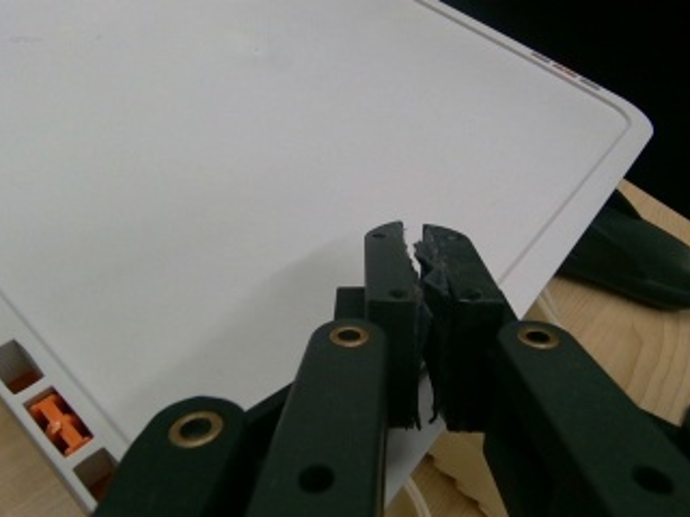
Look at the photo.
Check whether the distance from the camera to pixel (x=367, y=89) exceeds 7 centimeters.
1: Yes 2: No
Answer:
1
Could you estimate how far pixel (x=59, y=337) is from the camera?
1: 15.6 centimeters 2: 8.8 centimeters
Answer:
2
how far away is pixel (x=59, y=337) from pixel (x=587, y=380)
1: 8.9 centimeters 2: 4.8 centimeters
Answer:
1
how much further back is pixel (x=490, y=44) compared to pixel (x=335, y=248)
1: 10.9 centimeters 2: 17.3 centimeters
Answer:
1
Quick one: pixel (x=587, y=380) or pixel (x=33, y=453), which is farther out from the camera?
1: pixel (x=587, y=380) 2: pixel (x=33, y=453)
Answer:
2
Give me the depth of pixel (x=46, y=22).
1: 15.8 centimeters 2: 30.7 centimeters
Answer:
1
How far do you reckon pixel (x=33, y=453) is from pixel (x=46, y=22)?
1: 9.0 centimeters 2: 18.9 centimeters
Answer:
2
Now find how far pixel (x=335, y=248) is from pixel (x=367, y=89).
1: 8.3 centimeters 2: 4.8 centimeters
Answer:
1
